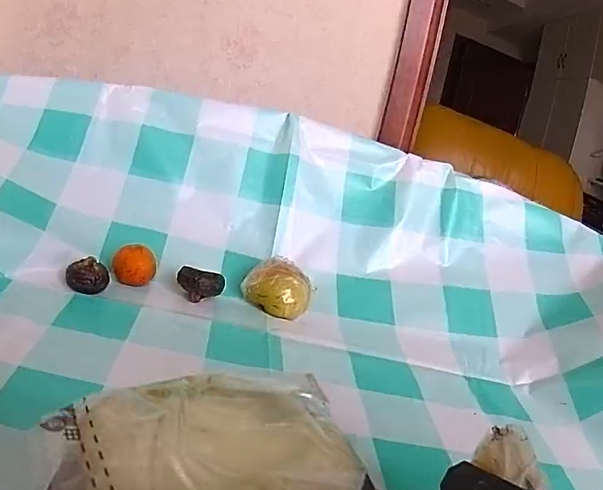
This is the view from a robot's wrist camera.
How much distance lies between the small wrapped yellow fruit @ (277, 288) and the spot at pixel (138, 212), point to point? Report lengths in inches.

Roughly 6.4 inches

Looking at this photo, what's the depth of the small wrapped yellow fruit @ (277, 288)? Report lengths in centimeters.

Roughly 43.4 centimeters

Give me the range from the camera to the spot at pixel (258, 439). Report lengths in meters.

Roughly 0.099 meters

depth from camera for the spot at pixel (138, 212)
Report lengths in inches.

Roughly 18.7 inches

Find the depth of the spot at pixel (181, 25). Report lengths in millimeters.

Roughly 842 millimeters

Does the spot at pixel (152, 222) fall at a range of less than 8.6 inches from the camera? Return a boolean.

False

